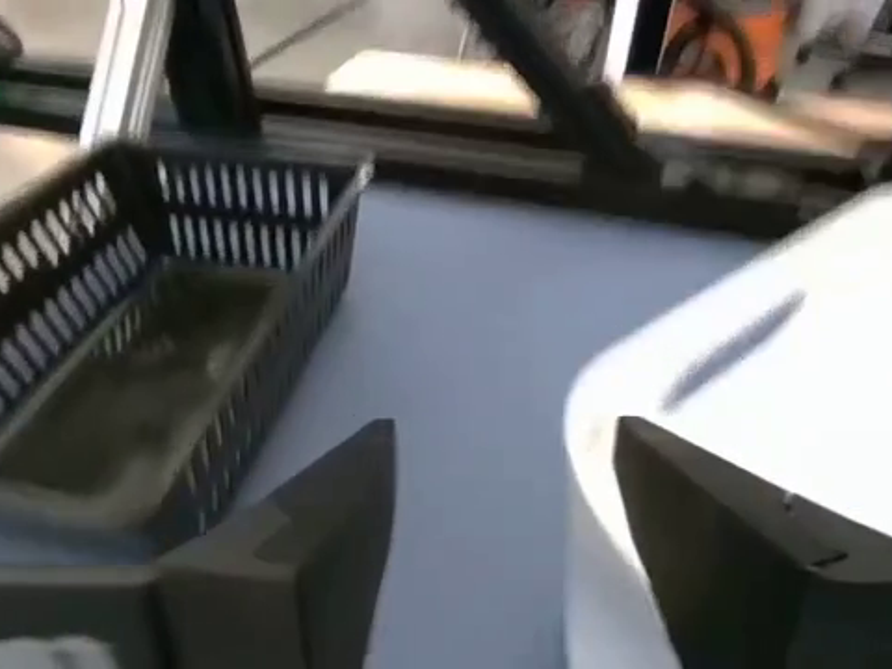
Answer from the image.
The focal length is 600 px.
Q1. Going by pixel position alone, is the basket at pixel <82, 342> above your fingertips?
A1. Yes.

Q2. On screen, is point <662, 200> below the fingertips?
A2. No.

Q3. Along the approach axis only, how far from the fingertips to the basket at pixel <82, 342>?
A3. Looking down the gripper's axis, the fingertips are behind the basket at pixel <82, 342> by 11.9 cm.

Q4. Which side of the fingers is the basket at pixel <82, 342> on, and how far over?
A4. The arm's lateral step to align the jaws with the basket at pixel <82, 342> is 15.2 cm left.

